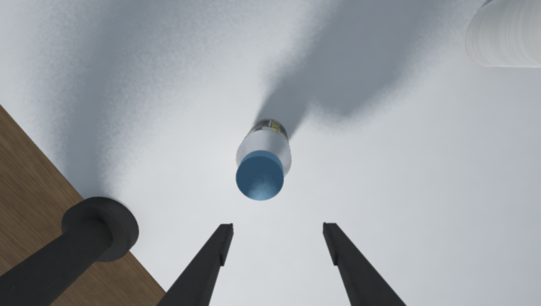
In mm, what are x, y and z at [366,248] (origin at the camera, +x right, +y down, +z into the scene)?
(130, 130, 282)

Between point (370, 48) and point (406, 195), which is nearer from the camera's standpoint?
point (370, 48)

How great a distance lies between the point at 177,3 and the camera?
0.678 feet

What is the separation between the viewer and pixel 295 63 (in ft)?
0.717

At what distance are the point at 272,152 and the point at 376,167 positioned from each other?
165 mm

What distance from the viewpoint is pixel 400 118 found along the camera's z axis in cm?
23.1

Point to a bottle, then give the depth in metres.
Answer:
(261, 163), 0.126 metres

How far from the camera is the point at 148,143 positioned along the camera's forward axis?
0.250m

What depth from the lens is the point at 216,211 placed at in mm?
274

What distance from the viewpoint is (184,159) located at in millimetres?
254

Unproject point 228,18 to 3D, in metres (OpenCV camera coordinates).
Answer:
(-0.042, -0.135, 0.209)

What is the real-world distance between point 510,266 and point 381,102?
0.296m

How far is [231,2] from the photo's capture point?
8.06 inches

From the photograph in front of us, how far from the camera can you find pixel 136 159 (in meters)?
0.256

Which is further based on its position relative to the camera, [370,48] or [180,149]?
[180,149]

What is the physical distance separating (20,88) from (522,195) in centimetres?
59.9

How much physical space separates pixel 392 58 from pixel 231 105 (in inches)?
6.91

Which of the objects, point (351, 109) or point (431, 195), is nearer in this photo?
point (351, 109)
